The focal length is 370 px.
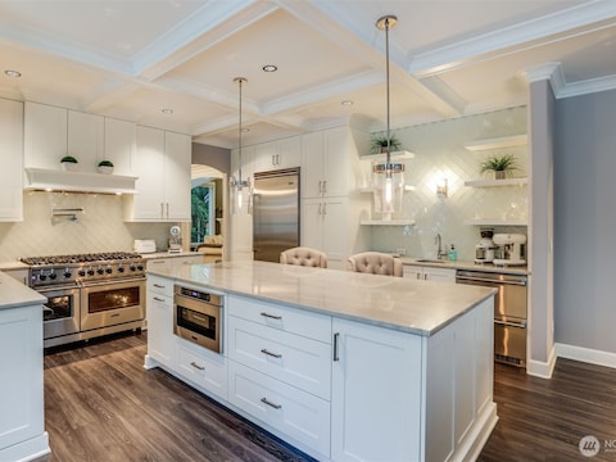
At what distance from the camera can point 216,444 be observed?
2.17 m

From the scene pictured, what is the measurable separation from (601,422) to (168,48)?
13.1ft

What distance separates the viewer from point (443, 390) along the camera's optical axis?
1.82 m

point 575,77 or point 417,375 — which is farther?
point 575,77

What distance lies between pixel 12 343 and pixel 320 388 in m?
1.72

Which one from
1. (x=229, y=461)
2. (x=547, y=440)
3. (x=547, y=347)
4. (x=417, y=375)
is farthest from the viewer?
(x=547, y=347)

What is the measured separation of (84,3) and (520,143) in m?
4.10

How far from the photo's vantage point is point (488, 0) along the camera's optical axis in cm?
243

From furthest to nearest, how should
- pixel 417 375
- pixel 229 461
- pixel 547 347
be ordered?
pixel 547 347
pixel 229 461
pixel 417 375

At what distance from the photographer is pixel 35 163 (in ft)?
11.9

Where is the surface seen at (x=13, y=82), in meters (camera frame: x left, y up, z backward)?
(2.85, 1.43, -3.28)

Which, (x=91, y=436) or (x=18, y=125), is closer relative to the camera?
(x=91, y=436)

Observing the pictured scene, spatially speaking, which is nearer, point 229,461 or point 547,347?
point 229,461

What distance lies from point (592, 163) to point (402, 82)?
204 centimetres

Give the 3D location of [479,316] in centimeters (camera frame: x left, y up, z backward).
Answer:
(-101, -51, -235)

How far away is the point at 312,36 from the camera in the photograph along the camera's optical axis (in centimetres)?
271

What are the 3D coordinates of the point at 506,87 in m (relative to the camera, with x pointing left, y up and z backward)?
(-1.91, 1.40, -3.87)

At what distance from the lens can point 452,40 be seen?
9.65 ft

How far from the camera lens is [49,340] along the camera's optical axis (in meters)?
3.48

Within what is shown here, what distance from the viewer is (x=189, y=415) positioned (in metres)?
2.48

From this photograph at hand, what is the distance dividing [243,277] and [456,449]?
1694mm

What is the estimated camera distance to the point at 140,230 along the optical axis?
4957mm

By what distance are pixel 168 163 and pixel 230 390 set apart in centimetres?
351
